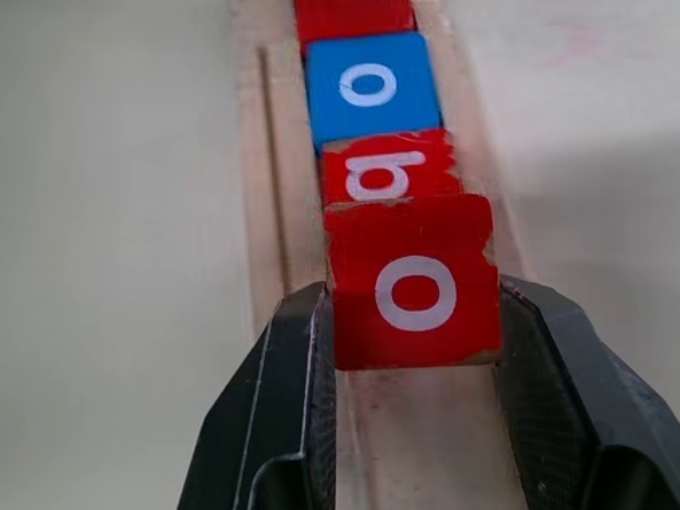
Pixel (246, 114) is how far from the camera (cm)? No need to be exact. 14 centimetres
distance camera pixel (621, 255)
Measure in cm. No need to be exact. 12 centimetres
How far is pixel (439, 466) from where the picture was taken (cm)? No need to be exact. 10 centimetres
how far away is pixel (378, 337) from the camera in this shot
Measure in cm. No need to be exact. 9 centimetres
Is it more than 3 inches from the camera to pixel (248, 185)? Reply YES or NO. YES
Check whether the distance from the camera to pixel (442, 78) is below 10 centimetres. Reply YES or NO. NO
